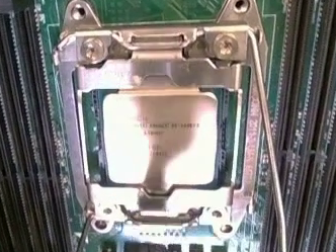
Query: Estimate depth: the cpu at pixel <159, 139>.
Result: 0.15 meters
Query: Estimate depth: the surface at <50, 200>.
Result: 0.17 meters
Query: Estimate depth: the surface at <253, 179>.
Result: 0.17 meters
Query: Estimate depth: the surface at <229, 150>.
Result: 0.16 meters
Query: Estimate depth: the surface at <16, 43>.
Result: 0.15 meters
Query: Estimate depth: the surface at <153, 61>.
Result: 0.14 meters
